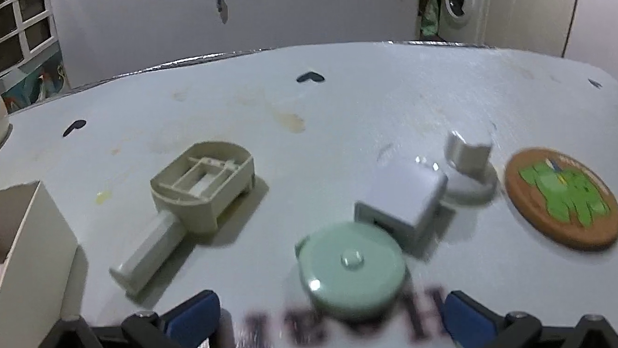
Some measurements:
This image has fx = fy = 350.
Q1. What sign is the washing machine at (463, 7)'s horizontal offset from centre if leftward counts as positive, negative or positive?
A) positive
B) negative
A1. B) negative

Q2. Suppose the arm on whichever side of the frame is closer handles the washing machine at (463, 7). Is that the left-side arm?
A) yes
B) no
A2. B) no

